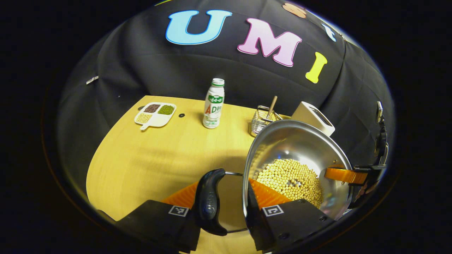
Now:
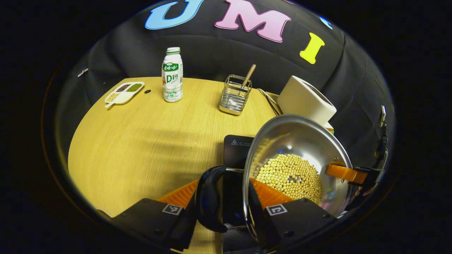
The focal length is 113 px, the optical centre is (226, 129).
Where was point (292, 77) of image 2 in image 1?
[301, 102]
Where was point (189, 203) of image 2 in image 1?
on the gripper
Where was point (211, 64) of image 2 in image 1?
[232, 89]
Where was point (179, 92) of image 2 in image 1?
[218, 120]
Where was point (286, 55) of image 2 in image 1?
[294, 78]
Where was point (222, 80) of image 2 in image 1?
[243, 105]
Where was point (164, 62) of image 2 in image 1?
[211, 93]
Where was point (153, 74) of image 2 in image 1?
[178, 94]
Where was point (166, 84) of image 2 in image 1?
[211, 113]
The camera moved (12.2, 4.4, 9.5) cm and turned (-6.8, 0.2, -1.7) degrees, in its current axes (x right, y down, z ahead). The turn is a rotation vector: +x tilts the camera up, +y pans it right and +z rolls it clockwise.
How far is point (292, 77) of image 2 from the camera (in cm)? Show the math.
In image 1: (301, 102)
Lens distortion: too large to triangulate
Depth by eye ~ 34.6 cm
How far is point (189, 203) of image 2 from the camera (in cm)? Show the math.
In image 1: it moves with the camera, so can't triangulate
Depth by eye ~ 7.5 cm
